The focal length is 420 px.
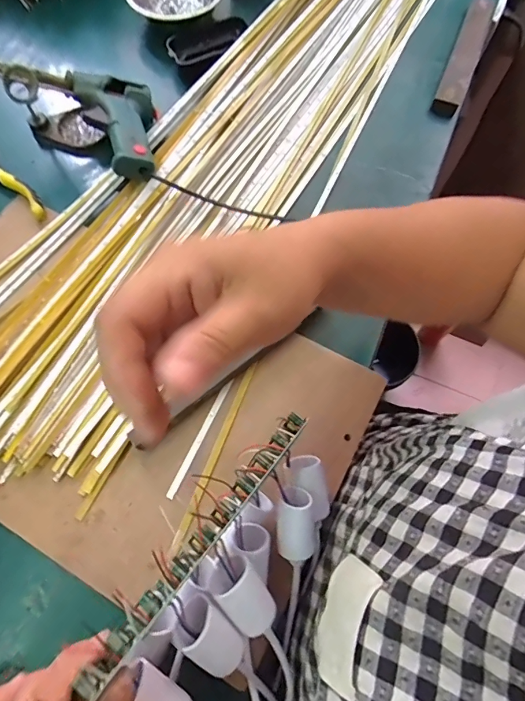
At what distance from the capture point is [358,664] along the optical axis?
0.210m

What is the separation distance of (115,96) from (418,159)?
0.334 meters

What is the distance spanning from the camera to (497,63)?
26.95 inches

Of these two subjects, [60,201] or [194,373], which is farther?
[60,201]

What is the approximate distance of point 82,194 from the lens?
450mm

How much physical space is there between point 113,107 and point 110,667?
474 mm

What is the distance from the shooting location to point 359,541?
0.822ft

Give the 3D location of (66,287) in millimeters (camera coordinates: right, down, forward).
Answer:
(-184, -60, 391)

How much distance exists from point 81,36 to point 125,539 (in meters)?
0.632

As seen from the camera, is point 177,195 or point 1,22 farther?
point 1,22

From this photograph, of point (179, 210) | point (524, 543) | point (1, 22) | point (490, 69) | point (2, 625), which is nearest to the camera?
point (524, 543)

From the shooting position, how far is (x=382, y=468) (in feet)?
1.095

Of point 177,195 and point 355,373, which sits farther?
point 177,195

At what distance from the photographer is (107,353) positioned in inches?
6.28

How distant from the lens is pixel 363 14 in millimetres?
516

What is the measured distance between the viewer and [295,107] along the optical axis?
1.575 ft

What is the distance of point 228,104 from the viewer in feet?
1.495

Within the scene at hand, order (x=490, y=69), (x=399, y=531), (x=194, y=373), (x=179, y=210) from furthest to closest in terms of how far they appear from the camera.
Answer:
(x=490, y=69)
(x=179, y=210)
(x=399, y=531)
(x=194, y=373)

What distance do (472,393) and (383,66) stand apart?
0.843 m

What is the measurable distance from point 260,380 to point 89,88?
355 mm

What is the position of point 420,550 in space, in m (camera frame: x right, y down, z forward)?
(0.080, 0.101, 0.218)

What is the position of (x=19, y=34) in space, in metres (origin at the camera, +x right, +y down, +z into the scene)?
(-0.323, -0.419, 0.541)

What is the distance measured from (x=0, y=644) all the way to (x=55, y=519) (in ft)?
0.299
